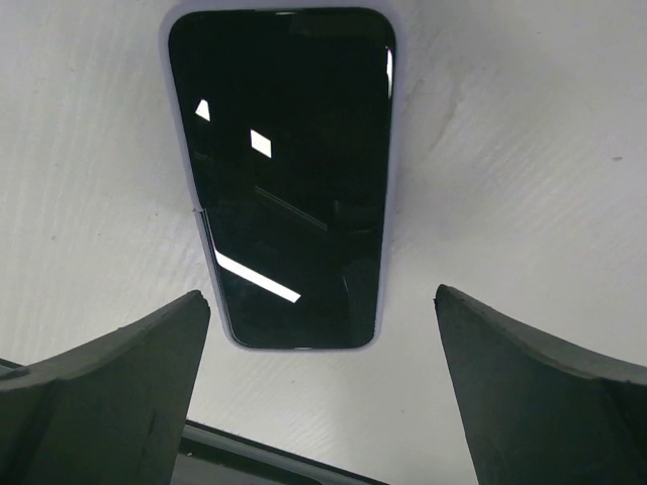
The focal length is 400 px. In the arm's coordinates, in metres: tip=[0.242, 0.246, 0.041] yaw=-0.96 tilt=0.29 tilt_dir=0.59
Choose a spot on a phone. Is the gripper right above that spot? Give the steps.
Phone: pixel (284, 91)
Going straight down, the gripper lands at: (321, 258)
Error right in the picture ≈ -0.011 m
Error up in the picture ≈ 0.069 m
Picture right, in the arm's axes = (cos(yaw), sin(yaw)) = (cos(-0.96), sin(-0.96)) = (0.574, -0.819)
Picture up, in the arm's axes = (-sin(yaw), cos(yaw)) = (0.819, 0.574)
Move = error right × picture right + error up × picture up = -0.011 × (0.574, -0.819) + 0.069 × (0.819, 0.574) = (0.050, 0.049) m
New position = tip + move = (0.242, 0.246) + (0.050, 0.049) = (0.292, 0.295) m
Length of the move = √(0.050² + 0.049²) = 0.070 m
Lined up (within 0.02 m)? 0.070 ≥ 0.02, so no
